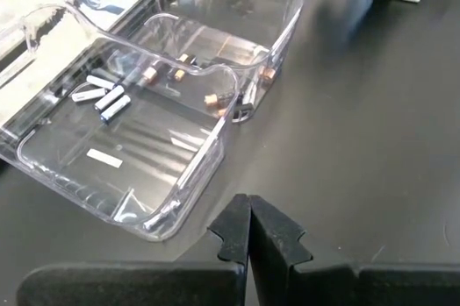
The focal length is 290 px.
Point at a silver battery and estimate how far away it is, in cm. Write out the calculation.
Position in the image: (116, 92)
Opposite edges: (96, 109), (122, 86)
Apparent size = √((122 - 96)² + (109 - 86)²) = 35 px
Physical size ≈ 4.5 cm
Depth = focal length · physical size / apparent size = 290 · 4.5 / 35 = 37.3 cm
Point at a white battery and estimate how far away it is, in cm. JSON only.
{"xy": [90, 95], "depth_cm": 37.8}
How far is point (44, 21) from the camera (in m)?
0.317
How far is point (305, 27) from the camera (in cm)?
45.2
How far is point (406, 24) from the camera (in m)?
0.452
